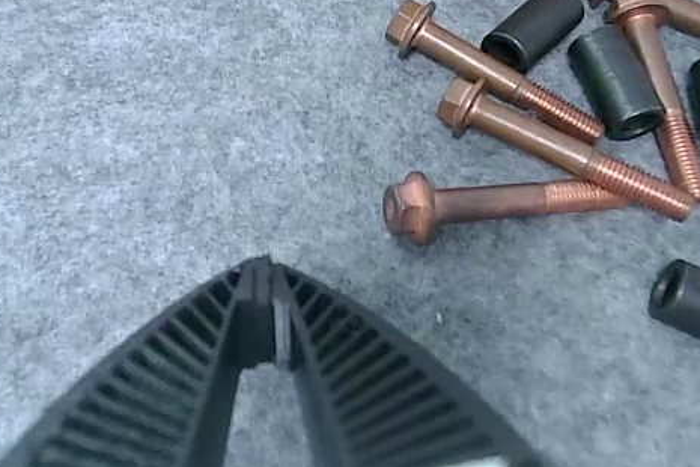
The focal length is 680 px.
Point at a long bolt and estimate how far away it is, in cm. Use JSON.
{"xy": [467, 107], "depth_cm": 20.3}
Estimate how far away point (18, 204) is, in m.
0.19
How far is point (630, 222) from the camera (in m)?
0.20
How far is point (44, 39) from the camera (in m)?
0.22
